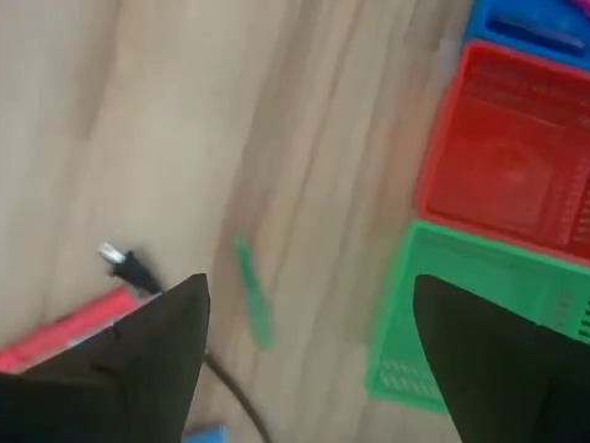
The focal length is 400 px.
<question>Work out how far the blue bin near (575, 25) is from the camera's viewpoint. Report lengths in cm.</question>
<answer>The range from the camera to the blue bin near (575, 25) is 30.8 cm.</answer>
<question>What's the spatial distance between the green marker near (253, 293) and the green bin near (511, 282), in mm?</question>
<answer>The straight-line distance between the green marker near (253, 293) and the green bin near (511, 282) is 199 mm.</answer>
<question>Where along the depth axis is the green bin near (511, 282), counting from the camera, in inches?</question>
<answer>The range from the camera to the green bin near (511, 282) is 12.3 in.</answer>
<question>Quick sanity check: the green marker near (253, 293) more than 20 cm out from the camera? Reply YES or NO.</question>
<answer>YES.</answer>
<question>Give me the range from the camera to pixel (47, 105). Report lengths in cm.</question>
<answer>From the lens, pixel (47, 105) is about 28.3 cm away.</answer>
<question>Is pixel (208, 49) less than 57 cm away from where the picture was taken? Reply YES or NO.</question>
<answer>YES.</answer>
